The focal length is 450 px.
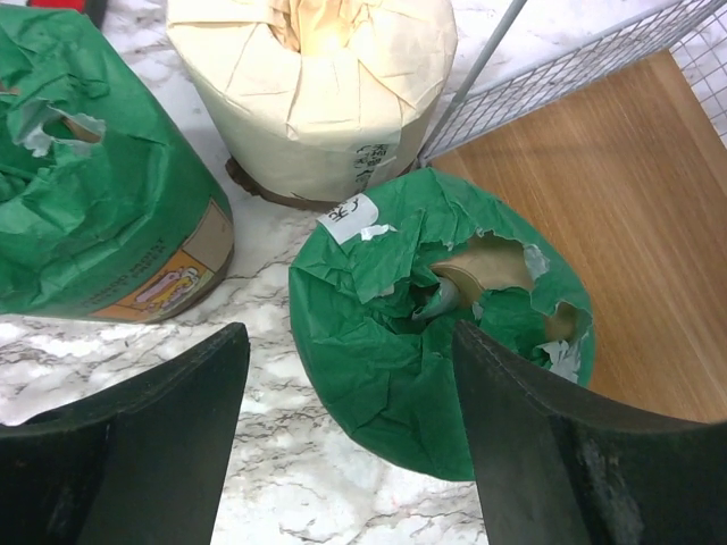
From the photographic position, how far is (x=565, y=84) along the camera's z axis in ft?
0.960

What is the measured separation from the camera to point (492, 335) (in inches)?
6.07

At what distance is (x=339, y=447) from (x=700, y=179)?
292 millimetres

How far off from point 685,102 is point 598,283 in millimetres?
143

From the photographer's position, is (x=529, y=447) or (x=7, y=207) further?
(x=7, y=207)

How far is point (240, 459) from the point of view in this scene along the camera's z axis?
0.847 feet

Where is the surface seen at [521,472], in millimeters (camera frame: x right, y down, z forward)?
(30, 38, 85)

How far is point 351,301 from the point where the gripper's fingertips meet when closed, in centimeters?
1.4

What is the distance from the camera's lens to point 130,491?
7.5cm

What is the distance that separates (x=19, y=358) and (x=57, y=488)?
25.2cm

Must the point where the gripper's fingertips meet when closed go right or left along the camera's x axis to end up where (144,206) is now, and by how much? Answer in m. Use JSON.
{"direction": "left", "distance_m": 0.071}

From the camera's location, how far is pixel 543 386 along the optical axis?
89mm

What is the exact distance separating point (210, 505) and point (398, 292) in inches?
3.48

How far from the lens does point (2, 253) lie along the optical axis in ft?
0.437

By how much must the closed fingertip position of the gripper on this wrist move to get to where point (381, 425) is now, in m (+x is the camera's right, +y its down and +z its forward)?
(0.011, 0.034, 0.009)

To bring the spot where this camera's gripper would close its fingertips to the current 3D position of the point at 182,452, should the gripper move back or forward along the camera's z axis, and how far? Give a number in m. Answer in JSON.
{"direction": "back", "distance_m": 0.053}

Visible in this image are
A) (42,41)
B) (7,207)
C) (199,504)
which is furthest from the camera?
(42,41)

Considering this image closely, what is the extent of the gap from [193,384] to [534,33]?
32.2 centimetres

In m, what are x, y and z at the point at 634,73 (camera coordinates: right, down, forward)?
(0.181, -0.136, 0.298)

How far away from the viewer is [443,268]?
0.545 ft

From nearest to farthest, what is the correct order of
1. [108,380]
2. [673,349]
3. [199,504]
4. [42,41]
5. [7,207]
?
[199,504] < [7,207] < [42,41] < [108,380] < [673,349]

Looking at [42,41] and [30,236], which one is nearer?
[30,236]

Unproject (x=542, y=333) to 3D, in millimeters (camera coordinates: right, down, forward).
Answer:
(60, 20, 152)

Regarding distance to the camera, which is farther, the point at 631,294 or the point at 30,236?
the point at 631,294

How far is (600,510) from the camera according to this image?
0.199ft

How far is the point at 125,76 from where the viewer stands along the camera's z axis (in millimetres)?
159
